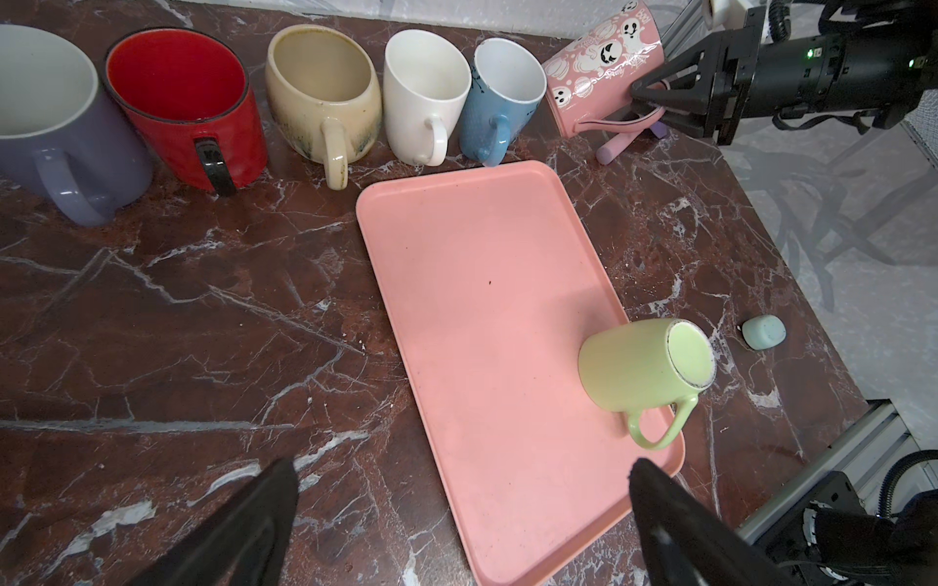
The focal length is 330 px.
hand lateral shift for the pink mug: 139 mm to the right
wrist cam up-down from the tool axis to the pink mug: 128 mm up
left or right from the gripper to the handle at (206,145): left
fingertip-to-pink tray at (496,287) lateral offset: 37 mm to the right
